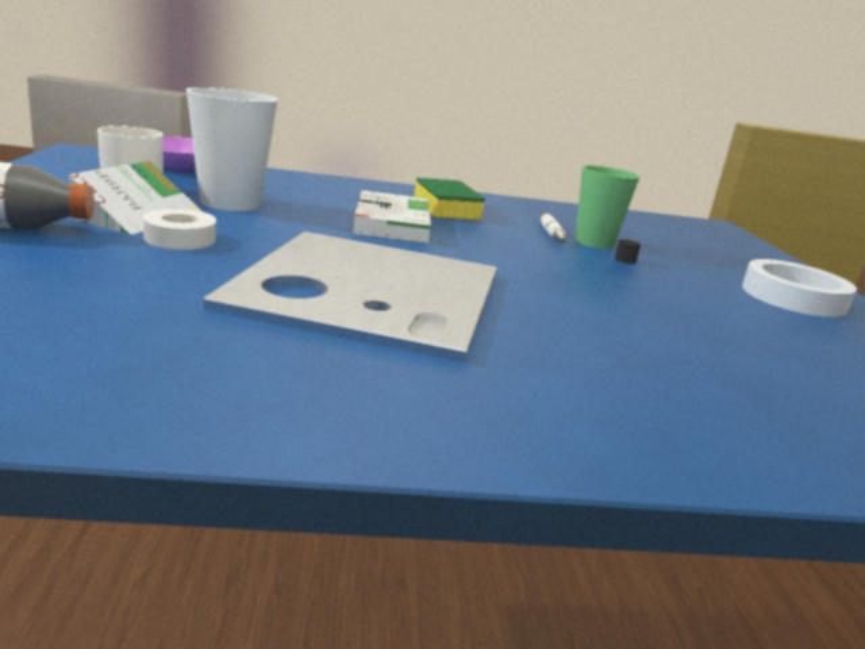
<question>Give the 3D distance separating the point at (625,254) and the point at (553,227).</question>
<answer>9 centimetres</answer>
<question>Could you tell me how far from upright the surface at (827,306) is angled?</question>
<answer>0 deg</answer>
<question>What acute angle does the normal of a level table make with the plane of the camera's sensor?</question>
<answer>23 deg</answer>
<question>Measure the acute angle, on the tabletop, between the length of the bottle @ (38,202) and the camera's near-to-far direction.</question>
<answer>75 deg</answer>
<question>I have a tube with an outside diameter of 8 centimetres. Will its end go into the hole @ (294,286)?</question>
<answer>no</answer>
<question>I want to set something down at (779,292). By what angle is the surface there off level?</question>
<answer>90 deg</answer>
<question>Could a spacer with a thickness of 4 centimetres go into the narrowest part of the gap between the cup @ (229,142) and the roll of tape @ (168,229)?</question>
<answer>yes</answer>
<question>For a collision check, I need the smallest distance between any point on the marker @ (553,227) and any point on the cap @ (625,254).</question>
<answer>6 centimetres</answer>
